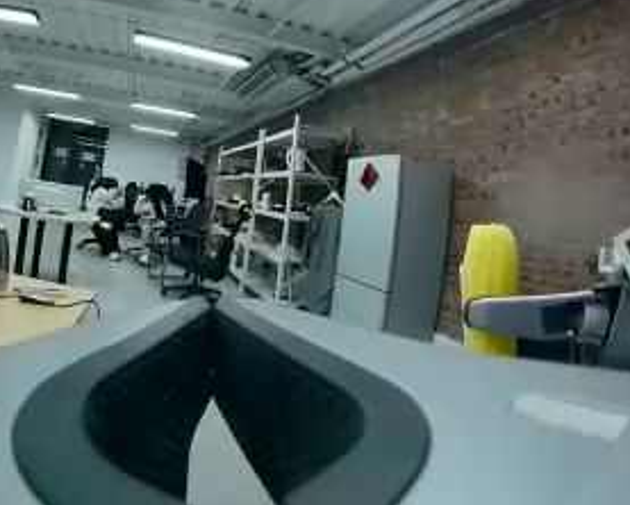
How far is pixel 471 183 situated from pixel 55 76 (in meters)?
5.221

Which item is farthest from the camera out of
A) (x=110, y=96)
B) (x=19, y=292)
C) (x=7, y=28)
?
(x=110, y=96)

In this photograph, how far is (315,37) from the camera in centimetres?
292.0

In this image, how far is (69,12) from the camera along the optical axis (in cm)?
226.1

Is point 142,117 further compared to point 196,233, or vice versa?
point 142,117

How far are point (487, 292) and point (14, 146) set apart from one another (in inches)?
221.36

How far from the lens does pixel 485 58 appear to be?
2.119 metres

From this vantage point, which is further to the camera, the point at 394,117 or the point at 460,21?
the point at 394,117

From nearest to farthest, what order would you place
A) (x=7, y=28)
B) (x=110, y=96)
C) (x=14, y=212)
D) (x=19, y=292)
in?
(x=19, y=292)
(x=14, y=212)
(x=7, y=28)
(x=110, y=96)

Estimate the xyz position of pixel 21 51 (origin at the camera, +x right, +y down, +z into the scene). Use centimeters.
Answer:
(-366.8, -236.1, 272.4)

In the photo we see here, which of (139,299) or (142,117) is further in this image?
(142,117)

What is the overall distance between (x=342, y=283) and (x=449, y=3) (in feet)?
6.458

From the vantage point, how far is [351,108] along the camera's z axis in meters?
3.409

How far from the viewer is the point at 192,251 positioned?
3.418 meters

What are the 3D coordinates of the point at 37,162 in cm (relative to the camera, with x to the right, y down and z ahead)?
(-412.5, -110.1, 392.8)

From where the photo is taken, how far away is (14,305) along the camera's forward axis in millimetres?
717

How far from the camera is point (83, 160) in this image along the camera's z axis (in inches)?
172.08

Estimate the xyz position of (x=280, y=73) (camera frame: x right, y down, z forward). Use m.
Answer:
(-0.298, -1.942, 3.441)

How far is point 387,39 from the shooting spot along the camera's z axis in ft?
7.685

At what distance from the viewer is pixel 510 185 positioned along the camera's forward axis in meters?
2.101

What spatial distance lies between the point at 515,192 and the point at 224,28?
260.3 centimetres

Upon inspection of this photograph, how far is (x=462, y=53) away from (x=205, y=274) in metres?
2.864

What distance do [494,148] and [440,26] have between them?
922 millimetres
